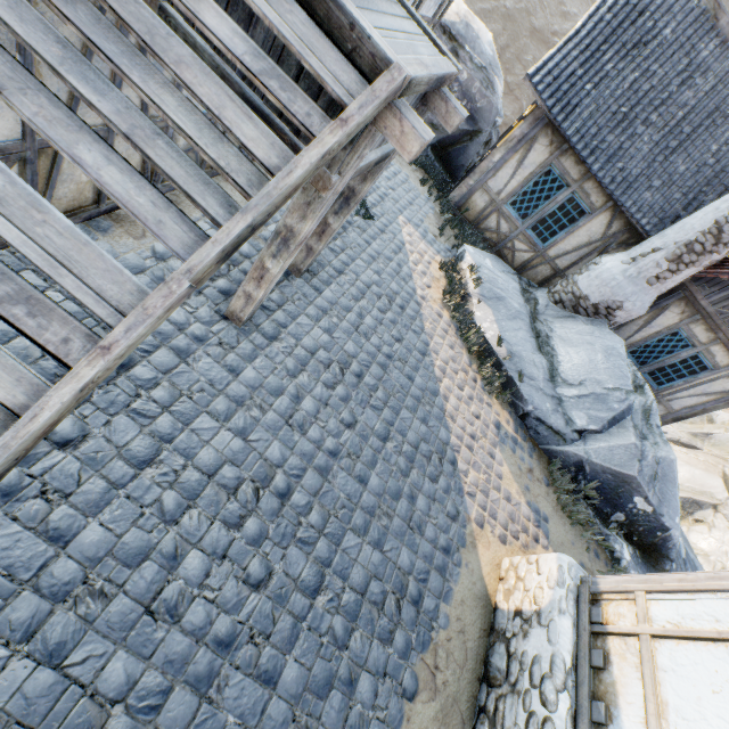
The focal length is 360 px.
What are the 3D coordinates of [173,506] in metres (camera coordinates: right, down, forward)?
(-1.66, 1.23, 3.16)

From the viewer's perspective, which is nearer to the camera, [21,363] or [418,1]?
[21,363]

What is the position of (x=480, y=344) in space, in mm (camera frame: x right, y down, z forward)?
(2412, -416, 7605)

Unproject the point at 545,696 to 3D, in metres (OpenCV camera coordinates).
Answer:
(1.78, 3.28, 3.60)

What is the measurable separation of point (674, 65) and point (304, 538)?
11.7 meters

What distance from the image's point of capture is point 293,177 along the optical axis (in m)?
2.04

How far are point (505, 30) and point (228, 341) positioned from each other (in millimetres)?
45029

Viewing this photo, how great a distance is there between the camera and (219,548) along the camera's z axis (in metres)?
3.22

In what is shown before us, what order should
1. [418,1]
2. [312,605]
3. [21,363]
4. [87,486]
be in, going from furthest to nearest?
[418,1], [312,605], [87,486], [21,363]

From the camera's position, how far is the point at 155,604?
2.80 m

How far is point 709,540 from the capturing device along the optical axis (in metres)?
24.3

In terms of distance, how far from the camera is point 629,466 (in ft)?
22.4

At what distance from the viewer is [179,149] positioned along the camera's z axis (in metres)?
2.00

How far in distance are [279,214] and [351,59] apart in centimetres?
374

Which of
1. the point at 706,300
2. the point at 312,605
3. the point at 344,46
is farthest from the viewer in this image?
the point at 706,300

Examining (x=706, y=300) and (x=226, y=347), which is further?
(x=706, y=300)

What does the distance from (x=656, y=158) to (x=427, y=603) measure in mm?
10150

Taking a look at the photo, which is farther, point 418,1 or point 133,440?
point 418,1

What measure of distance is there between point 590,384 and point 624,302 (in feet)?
7.71

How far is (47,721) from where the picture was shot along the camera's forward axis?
7.41ft

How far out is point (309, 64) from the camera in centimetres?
207

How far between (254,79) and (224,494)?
3.23 m

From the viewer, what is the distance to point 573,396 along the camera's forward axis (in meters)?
7.59
